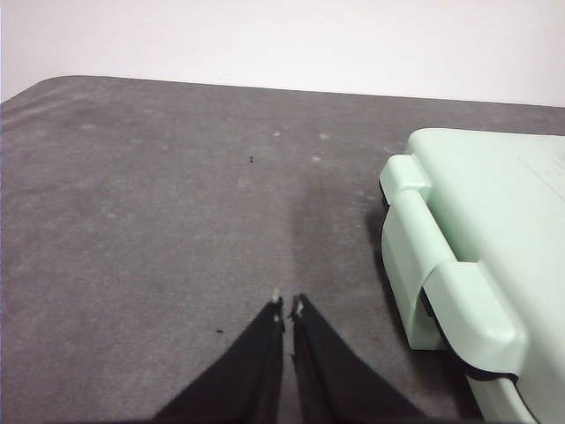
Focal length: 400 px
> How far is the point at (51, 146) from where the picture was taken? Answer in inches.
17.4in
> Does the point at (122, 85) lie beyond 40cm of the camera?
Yes
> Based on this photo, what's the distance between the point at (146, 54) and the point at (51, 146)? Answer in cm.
27.2cm
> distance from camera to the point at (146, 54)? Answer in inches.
25.3in
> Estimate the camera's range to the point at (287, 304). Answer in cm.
27.6cm
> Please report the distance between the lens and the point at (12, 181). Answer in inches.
14.8in
